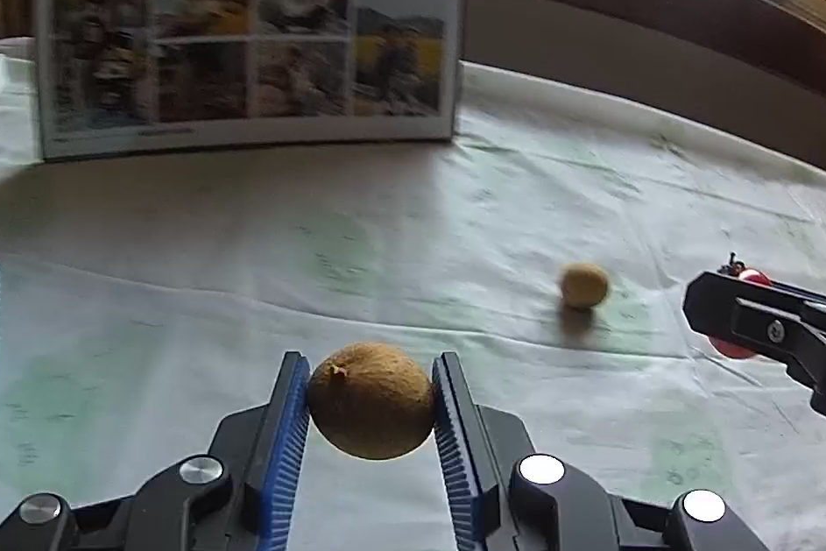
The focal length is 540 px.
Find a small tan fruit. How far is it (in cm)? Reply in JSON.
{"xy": [370, 398], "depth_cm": 10.7}
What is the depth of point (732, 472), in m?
0.185
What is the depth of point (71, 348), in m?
0.201
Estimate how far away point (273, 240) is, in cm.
27.6
